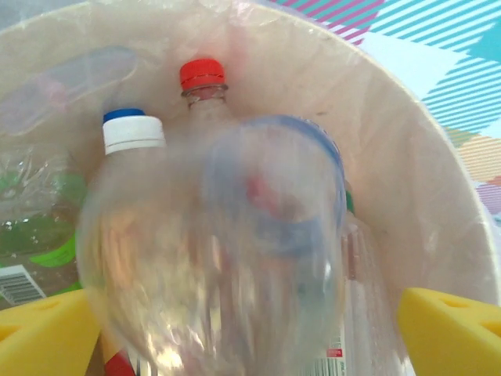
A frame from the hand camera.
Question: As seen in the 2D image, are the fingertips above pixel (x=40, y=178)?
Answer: No.

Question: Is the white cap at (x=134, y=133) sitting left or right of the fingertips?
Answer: Left, no doubt.

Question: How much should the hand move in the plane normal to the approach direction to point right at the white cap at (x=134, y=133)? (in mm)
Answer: It's 57 mm to the left and 30 mm up in the gripper's frame.

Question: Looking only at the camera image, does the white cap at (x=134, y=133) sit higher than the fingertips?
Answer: Yes.

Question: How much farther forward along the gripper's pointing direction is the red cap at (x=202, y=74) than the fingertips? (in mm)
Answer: It's 148 mm.

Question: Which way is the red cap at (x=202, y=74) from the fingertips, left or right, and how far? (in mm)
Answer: 29 mm to the left, more or less.

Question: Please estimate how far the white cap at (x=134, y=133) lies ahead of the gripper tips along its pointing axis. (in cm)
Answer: About 8.2 cm, forward only.

